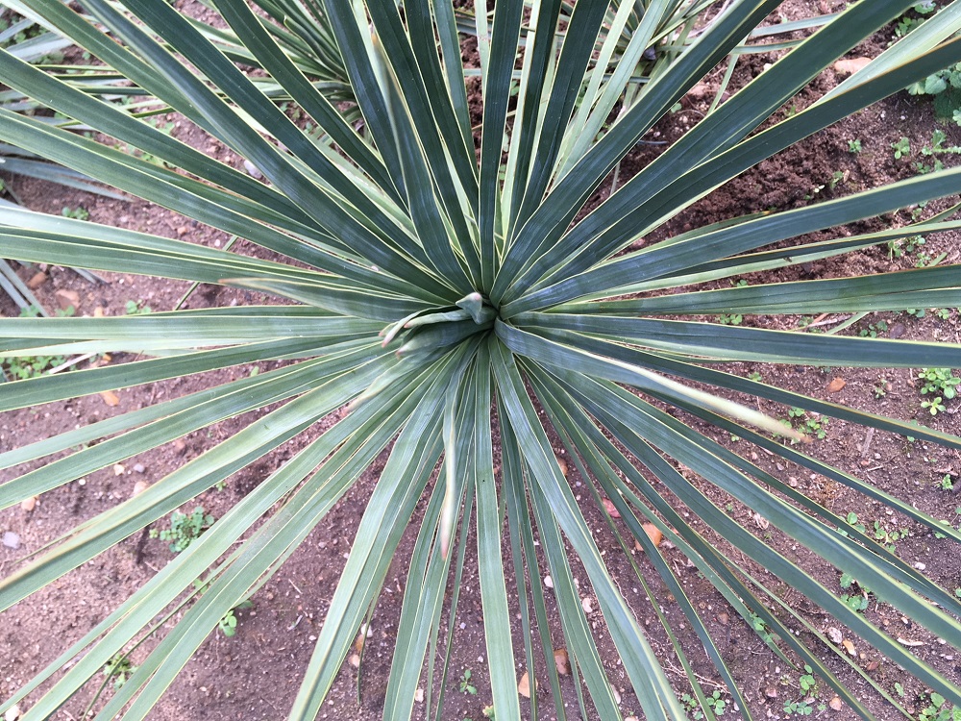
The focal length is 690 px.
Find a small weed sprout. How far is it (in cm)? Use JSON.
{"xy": [184, 529], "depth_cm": 58.5}
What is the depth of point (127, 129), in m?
0.333
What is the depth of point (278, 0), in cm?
44.7
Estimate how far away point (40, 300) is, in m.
0.657
